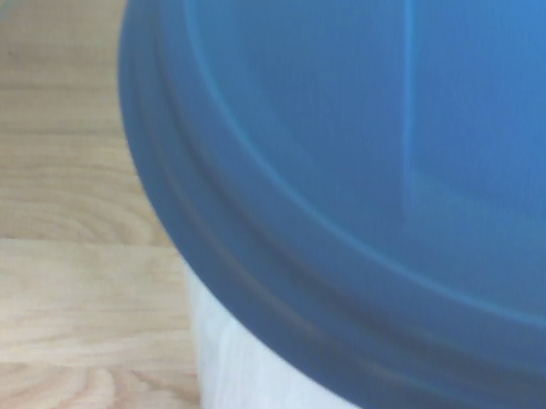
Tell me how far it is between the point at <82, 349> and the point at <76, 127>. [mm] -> Roughly 98 mm
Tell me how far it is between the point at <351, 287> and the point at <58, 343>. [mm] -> Roughly 229 mm
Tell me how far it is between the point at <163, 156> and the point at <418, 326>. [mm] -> Roughly 43 mm
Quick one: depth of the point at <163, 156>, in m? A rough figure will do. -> Roughly 0.12 m
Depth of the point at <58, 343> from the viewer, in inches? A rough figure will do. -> Roughly 12 in
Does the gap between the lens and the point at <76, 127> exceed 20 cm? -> Yes
